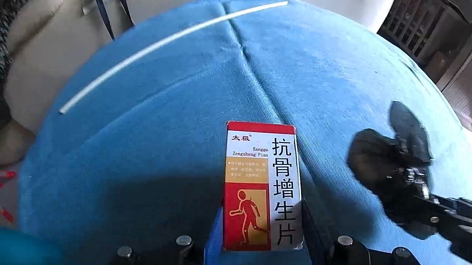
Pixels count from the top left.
For the white straw to end up horizontally centred in the image, which way sideways does it need to move?
=> right
Seen from the camera, does the white straw appear closer or farther than the orange-and-white box at pixel (262, 206)?
=> farther
Considering only width, is the orange-and-white box at pixel (262, 206) too wide to pass between fingers opened to 0.024 m? Answer yes or no.
=> yes
Relative to the orange-and-white box at pixel (262, 206), which way is the white straw in the photo: right or left?
=> left
To place the white straw at the orange-and-white box at pixel (262, 206), would a person move it down or up in the picture?
=> down
